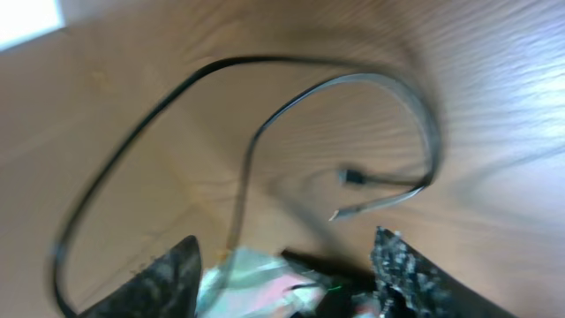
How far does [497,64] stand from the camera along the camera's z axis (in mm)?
161

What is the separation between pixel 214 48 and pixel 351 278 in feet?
1.299

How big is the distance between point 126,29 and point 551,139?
56.3 centimetres

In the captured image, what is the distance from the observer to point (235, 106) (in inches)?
15.39

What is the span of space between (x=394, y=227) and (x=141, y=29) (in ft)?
1.499

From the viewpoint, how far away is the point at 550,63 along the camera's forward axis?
145 millimetres

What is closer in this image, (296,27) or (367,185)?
(296,27)

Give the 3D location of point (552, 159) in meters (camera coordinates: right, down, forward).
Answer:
(0.165, 0.001, 0.172)

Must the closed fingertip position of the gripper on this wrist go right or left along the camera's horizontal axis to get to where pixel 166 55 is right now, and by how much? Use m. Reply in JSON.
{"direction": "left", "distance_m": 0.175}

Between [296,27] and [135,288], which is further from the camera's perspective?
[296,27]

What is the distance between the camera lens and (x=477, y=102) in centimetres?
18.0

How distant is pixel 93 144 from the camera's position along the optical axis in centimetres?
78.5

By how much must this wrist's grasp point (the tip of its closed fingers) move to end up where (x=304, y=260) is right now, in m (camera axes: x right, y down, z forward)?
(0.050, 0.173, 0.487)

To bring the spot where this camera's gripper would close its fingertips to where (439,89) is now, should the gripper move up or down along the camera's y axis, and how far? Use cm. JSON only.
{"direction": "up", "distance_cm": 8.1}

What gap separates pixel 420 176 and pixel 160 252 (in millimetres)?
810

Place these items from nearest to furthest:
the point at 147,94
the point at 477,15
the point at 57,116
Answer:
the point at 477,15, the point at 147,94, the point at 57,116

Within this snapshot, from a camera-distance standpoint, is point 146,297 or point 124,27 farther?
point 124,27

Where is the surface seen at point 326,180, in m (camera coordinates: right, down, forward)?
(0.057, 0.028, 0.353)

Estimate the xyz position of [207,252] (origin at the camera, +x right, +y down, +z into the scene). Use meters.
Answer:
(-0.231, 0.304, 0.920)

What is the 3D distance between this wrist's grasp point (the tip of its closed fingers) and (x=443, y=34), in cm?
16.5

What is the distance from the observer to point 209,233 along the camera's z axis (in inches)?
36.50

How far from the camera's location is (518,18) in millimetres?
143

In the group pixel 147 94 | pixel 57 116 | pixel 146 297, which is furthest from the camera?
pixel 57 116

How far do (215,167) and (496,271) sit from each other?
489 millimetres

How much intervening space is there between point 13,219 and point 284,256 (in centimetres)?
65.8

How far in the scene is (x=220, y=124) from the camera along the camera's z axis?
46.3 centimetres

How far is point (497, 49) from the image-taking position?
15.7cm
